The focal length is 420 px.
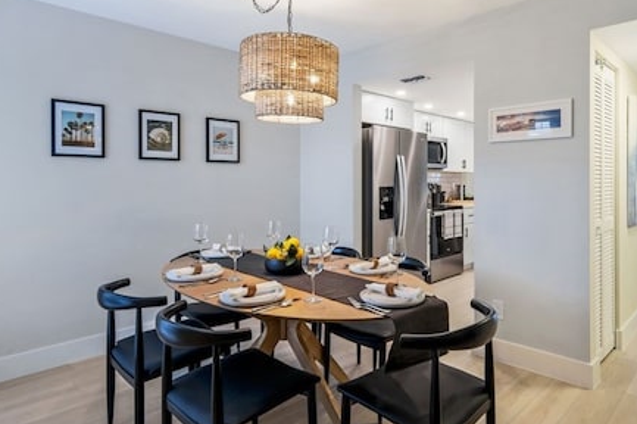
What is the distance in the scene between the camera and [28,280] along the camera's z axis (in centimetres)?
318

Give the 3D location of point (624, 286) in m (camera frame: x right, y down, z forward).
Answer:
(2.47, 0.60, 3.12)

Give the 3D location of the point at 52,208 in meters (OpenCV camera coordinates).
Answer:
(-1.86, -0.04, 3.22)

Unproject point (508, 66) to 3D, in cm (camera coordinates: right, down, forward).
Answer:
(135, -103, 274)

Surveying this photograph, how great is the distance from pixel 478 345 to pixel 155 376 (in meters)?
1.51

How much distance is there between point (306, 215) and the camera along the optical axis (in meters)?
4.49

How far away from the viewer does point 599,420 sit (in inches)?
85.8

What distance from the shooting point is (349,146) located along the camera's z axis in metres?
4.02

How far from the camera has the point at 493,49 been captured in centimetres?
281

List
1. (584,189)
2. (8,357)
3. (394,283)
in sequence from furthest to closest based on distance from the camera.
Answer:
1. (8,357)
2. (584,189)
3. (394,283)

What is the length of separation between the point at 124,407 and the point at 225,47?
116 inches

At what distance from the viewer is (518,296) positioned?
2791 mm

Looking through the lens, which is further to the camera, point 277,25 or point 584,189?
point 277,25

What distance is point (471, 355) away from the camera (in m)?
3.09

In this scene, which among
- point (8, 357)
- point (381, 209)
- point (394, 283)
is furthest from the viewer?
point (381, 209)

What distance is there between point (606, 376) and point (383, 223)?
2344mm

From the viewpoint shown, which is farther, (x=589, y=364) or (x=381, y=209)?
(x=381, y=209)

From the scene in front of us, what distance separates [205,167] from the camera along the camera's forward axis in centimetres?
392

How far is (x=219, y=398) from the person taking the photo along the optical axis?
1659mm

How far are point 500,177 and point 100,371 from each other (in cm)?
310

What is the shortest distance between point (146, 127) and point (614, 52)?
12.0 feet

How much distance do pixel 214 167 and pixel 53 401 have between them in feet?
6.67

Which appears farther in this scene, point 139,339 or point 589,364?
point 589,364
